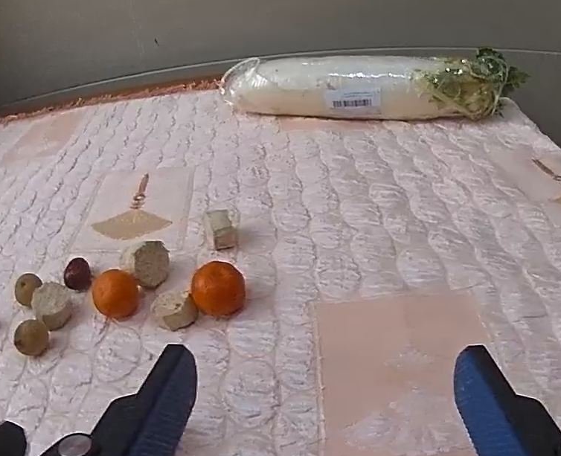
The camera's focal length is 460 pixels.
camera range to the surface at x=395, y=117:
47.6 cm.
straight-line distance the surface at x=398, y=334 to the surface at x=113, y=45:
74.2 cm.
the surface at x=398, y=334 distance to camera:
25.7 cm.
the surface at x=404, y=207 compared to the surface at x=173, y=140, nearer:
The surface at x=404, y=207.
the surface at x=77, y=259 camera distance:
32.5 cm.
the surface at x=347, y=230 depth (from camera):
34.0 cm.
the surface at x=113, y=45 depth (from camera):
75.6 cm.
